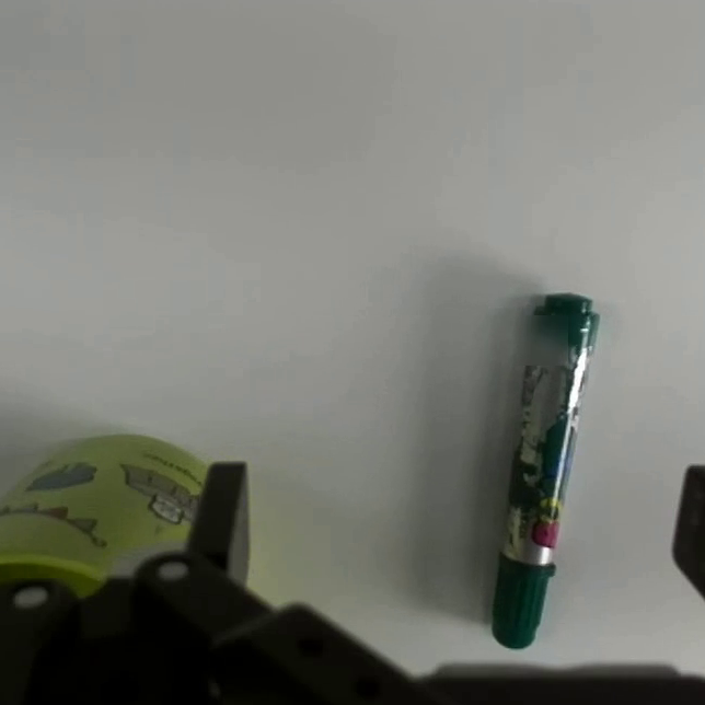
<question>how long the marker at <544, 471> in real life
[A] 12 centimetres
[B] 8 centimetres
[C] 6 centimetres
[D] 4 centimetres</question>
<answer>A</answer>
<question>Before I do anything, I need to know how wide the marker at <544, 471> is.
[A] 2 centimetres
[B] 8 centimetres
[C] 4 centimetres</question>
<answer>A</answer>
<question>which of the mug at <84, 487> and the marker at <544, 471> does the camera see from farther away
[A] the mug
[B] the marker</question>
<answer>B</answer>
